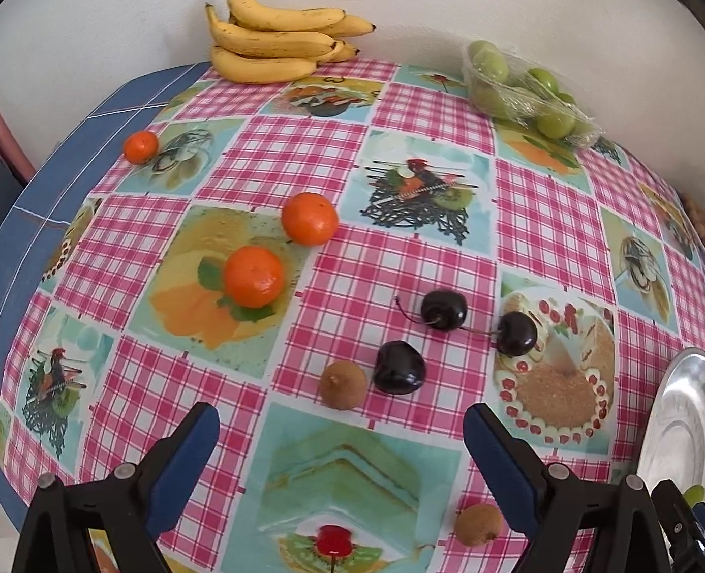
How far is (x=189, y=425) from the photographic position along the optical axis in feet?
0.27

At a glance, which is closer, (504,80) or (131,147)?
(131,147)

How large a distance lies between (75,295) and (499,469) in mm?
318

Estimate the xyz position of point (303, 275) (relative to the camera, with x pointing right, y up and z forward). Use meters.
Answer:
(-0.032, 0.007, 0.202)

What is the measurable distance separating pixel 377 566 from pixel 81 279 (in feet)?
1.04

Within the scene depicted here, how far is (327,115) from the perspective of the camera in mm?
286

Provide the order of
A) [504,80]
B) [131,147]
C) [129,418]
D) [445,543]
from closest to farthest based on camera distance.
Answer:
[445,543], [129,418], [131,147], [504,80]

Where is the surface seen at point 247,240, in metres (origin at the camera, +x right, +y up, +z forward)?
(-0.075, 0.034, 0.215)

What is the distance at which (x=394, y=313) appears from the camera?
19.0 centimetres

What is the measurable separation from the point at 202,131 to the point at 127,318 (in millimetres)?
216

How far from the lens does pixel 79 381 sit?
0.16m

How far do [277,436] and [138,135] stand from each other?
1.036 ft

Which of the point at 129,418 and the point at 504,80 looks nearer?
the point at 129,418

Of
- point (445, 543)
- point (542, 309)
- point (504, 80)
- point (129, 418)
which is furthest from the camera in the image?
point (504, 80)

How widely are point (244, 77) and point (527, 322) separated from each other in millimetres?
413

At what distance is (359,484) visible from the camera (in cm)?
14.3

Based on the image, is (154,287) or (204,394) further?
(154,287)

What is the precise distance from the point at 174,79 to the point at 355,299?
51.5cm

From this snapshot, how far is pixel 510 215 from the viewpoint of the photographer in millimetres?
230

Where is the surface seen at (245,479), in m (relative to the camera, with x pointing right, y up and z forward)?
(-0.059, -0.106, 0.141)

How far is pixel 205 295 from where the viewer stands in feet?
0.64

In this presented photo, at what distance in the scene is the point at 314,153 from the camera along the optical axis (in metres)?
0.26

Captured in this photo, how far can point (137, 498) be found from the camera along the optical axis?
0.05 m
